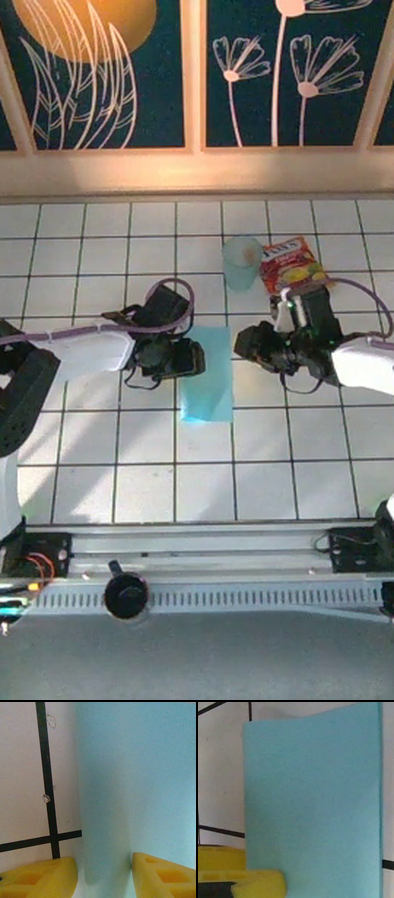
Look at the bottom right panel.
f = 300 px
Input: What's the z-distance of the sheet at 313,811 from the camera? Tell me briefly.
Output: About 0.161m from the camera.
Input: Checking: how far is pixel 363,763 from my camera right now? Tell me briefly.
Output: It's about 0.133m away.
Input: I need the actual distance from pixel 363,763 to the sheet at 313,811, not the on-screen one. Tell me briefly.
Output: Roughly 0.041m in a straight line.
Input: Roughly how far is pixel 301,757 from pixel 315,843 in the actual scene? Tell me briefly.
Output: Close to 0.048m.
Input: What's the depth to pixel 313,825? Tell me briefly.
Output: Pixel 313,825 sits about 0.162m away.
